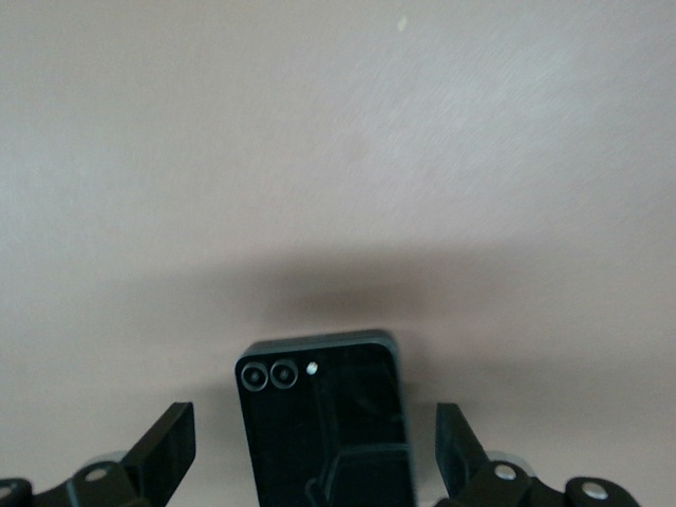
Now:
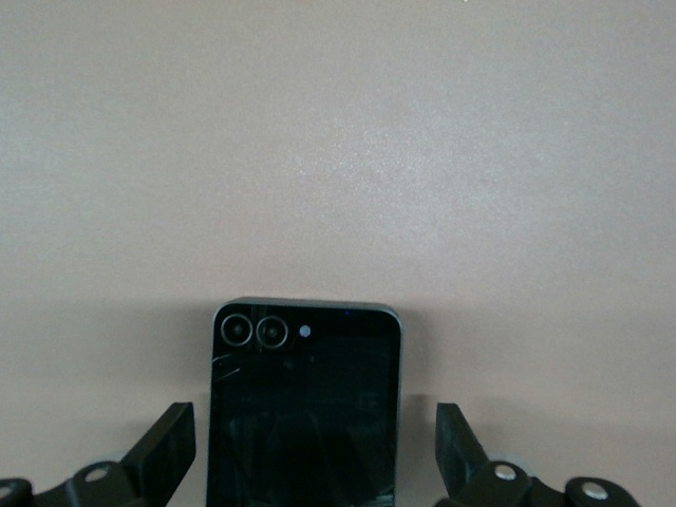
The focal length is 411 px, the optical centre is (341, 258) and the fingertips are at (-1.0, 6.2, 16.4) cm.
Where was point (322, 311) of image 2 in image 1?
[323, 350]
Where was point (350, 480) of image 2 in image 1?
[372, 484]
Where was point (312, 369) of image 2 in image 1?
[323, 400]
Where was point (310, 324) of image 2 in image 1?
[315, 362]
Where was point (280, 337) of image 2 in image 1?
[291, 378]
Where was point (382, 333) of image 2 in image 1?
[379, 360]
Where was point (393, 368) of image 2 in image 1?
[393, 388]
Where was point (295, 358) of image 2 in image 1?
[307, 393]
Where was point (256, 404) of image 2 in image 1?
[282, 433]
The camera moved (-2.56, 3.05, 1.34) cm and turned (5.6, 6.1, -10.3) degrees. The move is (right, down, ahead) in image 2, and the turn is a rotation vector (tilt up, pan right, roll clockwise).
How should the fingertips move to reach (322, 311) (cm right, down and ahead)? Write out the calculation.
Match in image 1: (323, 350)
Lens distortion: small
With the camera's turn undone = (323, 350) rotated by (-5.6, -6.1, 10.3) degrees = (257, 386)
Shift in y = 386 - 311 = 75 px
Pixels from centre = 386 - 258 = 128 px
Depth = (focal length · move down - pixels from centre · move ahead) / shift = (411 · 3.05 - 128 · 1.34) / 75 = (1253.55 - 171.52) / 75 = 1082.03 / 75 = 14.4 cm
Right of the camera = (x - centre x) · depth / focal length = (322 - 341) · 14.4 / 411 = -0.7 cm
Down from the camera = (y - centre y) · depth / focal length = (311 - 258) · 14.4 / 411 = 1.9 cm
Offset = (right, down, depth) - fingertips = (-0.7, 1.9, 14.4) - (-1.0, 6.2, 16.4) = (0.3, -4.3, -2.0) cm
Between the fingers? no
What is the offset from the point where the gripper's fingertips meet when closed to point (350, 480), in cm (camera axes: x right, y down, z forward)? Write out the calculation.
Match in image 1: (372, 484)
Lens distortion: small
With the camera's turn undone = (372, 484) rotated by (-5.6, -6.1, 10.3) degrees = (282, 538)
Shift in x = 282 - 350 = -68 px
Pixels from centre = 282 - 341 = -59 px
Depth = (focal length · move right - pixels from centre · move ahead) / shift = (411 · (-2.56) - (-59) · 1.34) / (-68) = (-1052.16 - (-79.06)) / (-68) = -973.1 / (-68) = 14.3 cm
Right of the camera = (x - centre x) · depth / focal length = (350 - 341) · 14.3 / 411 = 0.3 cm
Down from the camera = (y - centre y) · depth / focal length = (480 - 258) · 14.3 / 411 = 7.7 cm
Offset = (right, down, depth) - fingertips = (0.3, 7.7, 14.3) - (-1.0, 6.2, 16.4) = (1.3, 1.5, -2.1) cm
Between the fingers? maybe
